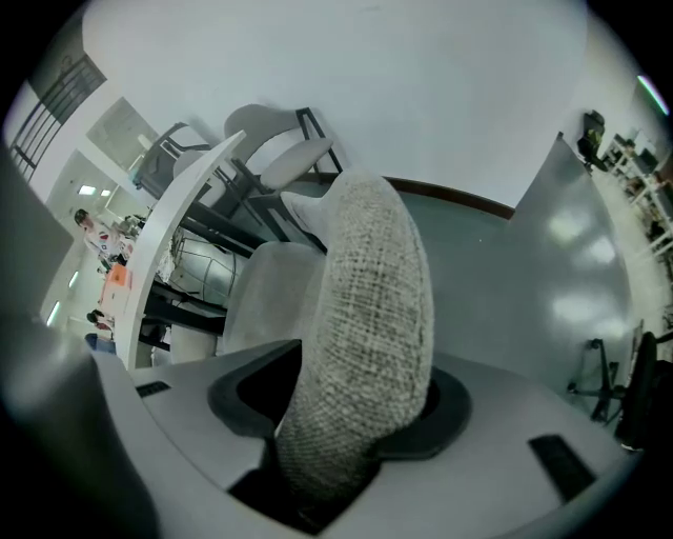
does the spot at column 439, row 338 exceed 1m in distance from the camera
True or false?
false
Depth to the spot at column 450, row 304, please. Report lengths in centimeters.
66.6cm
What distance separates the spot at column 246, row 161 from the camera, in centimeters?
75.7cm
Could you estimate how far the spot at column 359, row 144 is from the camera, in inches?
32.3in
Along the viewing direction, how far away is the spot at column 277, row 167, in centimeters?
76.8cm
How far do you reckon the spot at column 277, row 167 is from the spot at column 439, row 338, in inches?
47.5in
